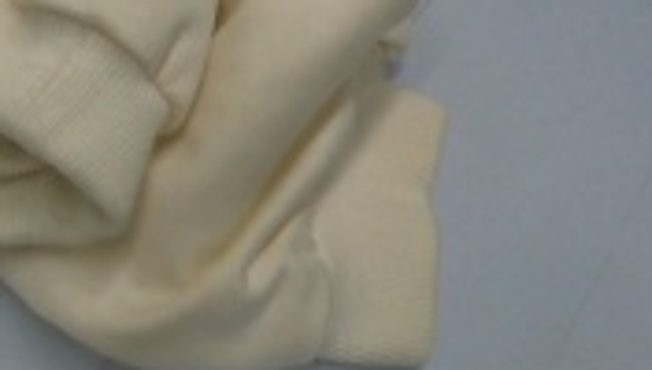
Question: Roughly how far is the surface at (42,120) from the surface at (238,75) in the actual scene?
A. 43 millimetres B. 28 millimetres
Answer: A.

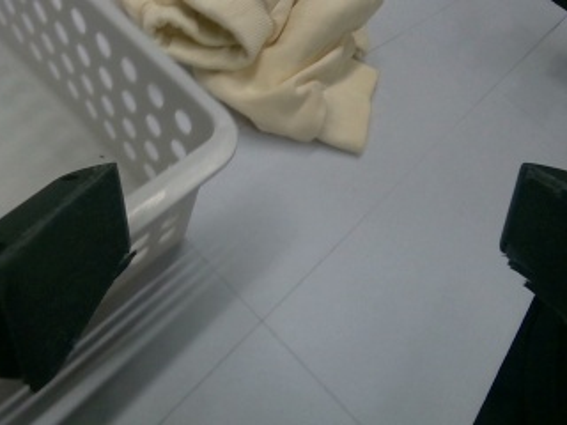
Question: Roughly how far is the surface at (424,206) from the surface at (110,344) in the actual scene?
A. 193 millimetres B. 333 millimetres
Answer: A.

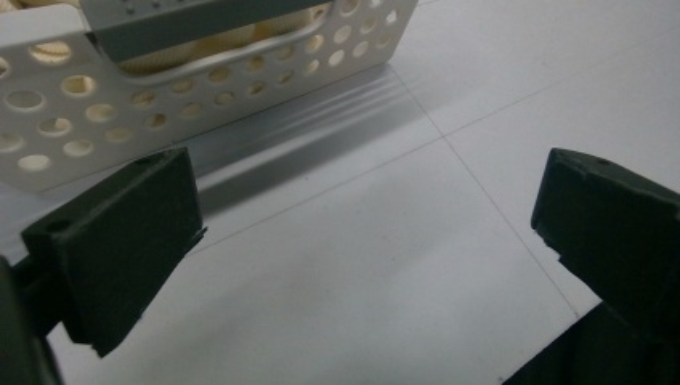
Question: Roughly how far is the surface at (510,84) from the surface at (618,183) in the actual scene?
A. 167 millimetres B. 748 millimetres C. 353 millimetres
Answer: A.

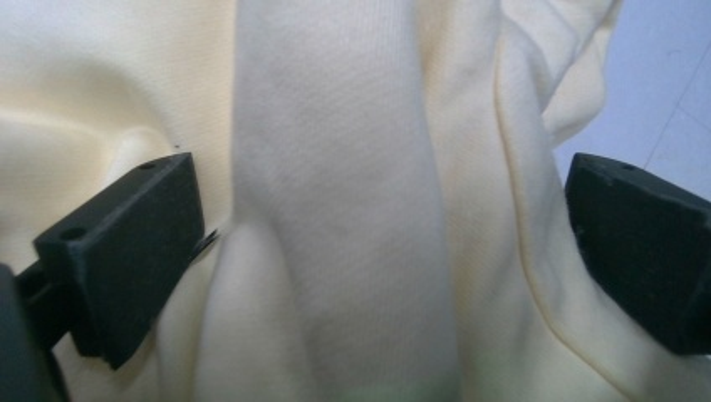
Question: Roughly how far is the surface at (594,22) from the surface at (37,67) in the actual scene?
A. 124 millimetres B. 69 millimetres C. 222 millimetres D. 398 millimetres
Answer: A.

